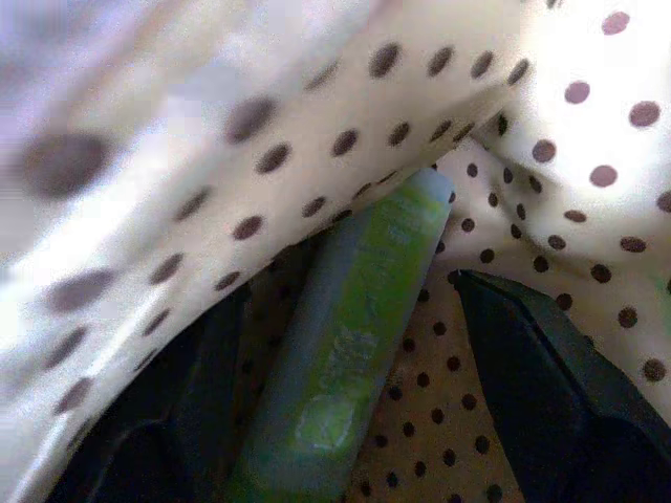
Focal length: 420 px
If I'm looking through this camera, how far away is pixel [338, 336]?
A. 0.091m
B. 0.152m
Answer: A
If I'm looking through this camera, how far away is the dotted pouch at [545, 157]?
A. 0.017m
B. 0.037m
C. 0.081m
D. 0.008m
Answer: C
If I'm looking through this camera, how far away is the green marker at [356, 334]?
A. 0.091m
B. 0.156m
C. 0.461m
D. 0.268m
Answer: A
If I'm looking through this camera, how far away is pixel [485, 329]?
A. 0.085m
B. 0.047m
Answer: A
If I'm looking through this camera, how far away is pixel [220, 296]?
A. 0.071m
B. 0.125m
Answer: A
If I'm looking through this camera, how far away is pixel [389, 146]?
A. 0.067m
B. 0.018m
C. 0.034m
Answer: A
